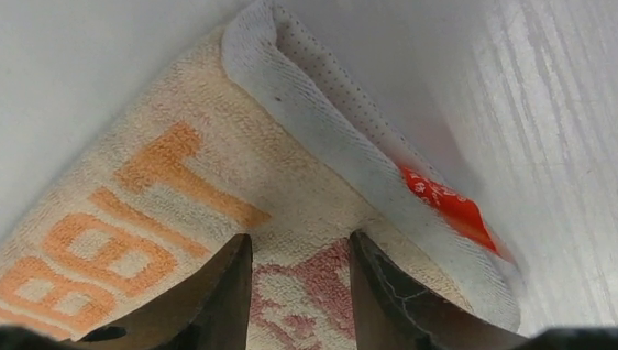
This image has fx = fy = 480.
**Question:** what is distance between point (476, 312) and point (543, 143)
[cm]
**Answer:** around 6.1 cm

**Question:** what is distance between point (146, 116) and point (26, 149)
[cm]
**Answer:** around 5.8 cm

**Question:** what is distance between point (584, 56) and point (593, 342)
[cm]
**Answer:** around 10.2 cm

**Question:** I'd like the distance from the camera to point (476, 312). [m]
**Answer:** around 0.158 m

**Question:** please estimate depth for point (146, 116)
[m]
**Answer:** around 0.141 m

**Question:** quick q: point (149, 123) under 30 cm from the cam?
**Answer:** yes

